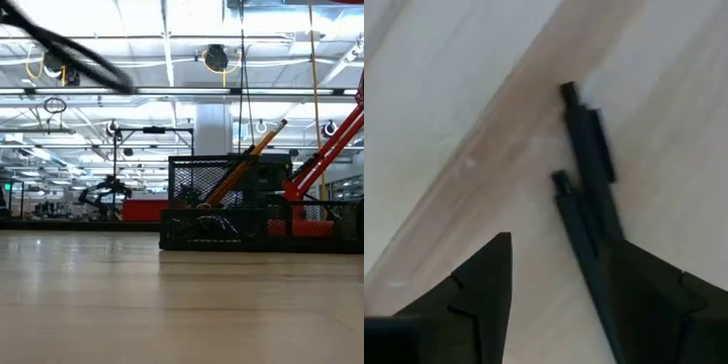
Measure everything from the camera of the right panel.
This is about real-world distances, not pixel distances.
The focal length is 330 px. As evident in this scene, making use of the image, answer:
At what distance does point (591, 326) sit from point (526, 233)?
0.189ft

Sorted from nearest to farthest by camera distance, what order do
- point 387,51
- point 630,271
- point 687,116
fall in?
point 630,271
point 387,51
point 687,116

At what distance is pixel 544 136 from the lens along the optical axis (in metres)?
0.132

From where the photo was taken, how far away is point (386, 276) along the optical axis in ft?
0.443

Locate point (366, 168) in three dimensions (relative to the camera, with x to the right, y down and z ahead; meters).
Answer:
(-0.071, -0.005, 0.124)

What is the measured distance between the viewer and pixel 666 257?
15.3cm

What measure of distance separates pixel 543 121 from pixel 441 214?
57 millimetres

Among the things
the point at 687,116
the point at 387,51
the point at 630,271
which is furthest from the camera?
the point at 687,116

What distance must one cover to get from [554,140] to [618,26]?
4.9 centimetres

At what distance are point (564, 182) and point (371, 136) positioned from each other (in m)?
0.077

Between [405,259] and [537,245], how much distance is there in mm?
56

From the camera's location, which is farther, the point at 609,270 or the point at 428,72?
the point at 428,72

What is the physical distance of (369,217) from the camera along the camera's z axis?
128 mm

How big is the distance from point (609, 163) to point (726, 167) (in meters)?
0.054

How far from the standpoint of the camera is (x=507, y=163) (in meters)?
0.132

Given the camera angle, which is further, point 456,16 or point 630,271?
point 456,16

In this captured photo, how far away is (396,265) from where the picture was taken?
13.5 cm

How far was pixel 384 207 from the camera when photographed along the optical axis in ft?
0.421

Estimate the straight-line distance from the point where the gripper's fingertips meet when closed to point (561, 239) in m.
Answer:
0.034

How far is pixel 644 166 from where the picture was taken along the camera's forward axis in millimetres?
141

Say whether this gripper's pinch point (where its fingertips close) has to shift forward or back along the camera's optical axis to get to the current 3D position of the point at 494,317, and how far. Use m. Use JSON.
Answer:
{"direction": "back", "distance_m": 0.037}

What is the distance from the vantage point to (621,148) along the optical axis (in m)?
0.138

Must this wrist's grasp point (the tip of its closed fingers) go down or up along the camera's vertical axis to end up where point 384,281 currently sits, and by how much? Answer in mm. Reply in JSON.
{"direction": "down", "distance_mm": 23}

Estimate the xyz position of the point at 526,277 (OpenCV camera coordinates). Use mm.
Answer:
(-9, 43, 145)

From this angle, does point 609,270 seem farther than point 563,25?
No

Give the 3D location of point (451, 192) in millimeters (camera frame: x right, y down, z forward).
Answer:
(-39, 4, 131)

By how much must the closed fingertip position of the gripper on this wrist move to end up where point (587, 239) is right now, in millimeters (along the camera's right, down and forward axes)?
(15, 3, 25)
